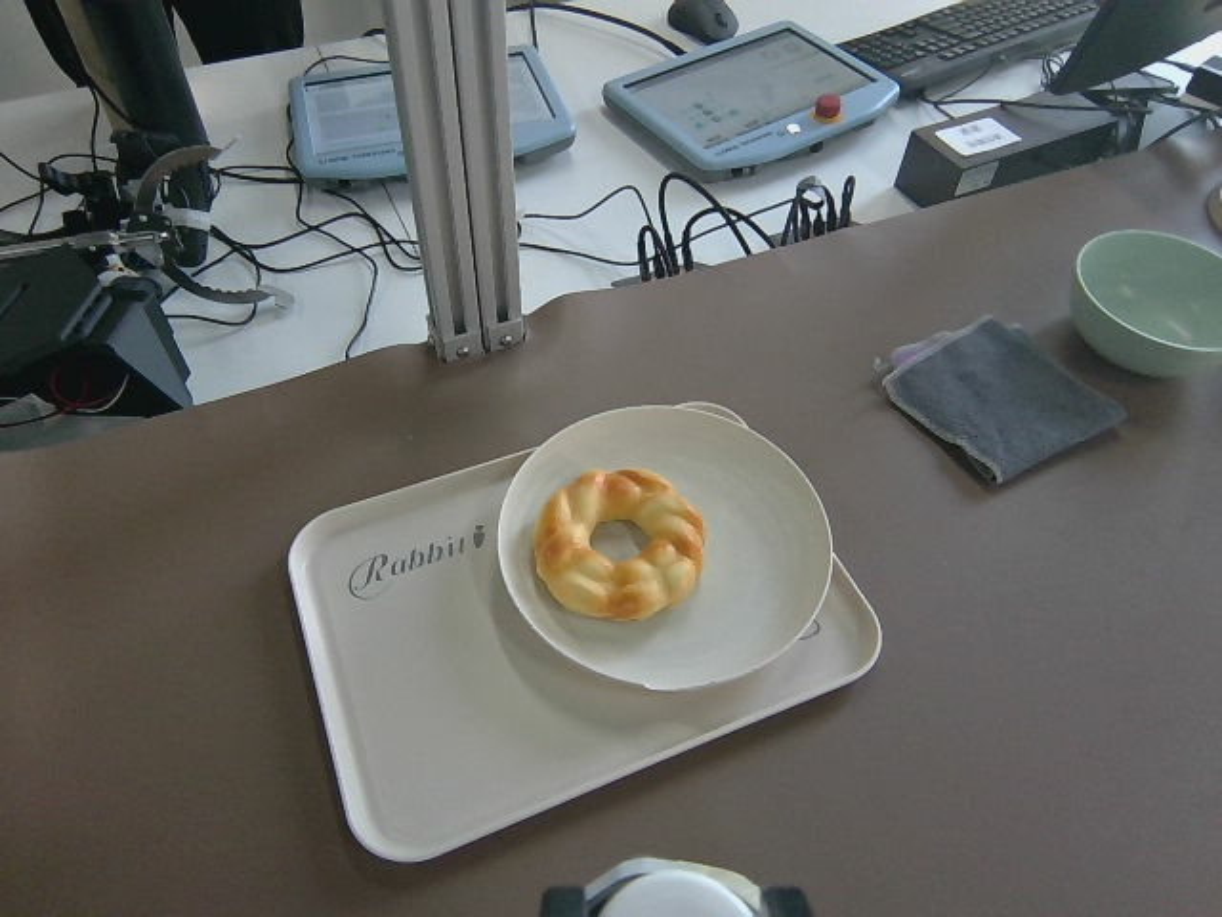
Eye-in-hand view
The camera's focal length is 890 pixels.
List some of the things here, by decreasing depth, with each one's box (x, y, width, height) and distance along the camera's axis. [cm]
1. black cardboard box: [895, 94, 226, 112], 96.2 cm
2. light green bowl: [1071, 229, 151, 147], 80.3 cm
3. dark gray cloth: [882, 317, 245, 166], 72.2 cm
4. white round plate: [498, 407, 334, 285], 58.4 cm
5. braided bread ring: [533, 470, 172, 151], 55.8 cm
6. white rectangular tray: [288, 453, 592, 409], 51.3 cm

